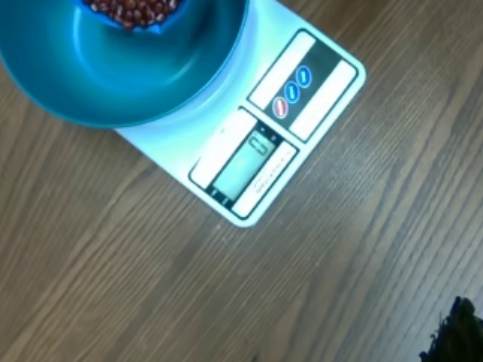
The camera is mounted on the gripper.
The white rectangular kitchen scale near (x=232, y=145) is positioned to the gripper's right.
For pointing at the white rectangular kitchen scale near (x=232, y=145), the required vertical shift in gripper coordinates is down.
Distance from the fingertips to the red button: 28.1 cm.
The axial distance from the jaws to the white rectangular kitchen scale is 26.2 cm.
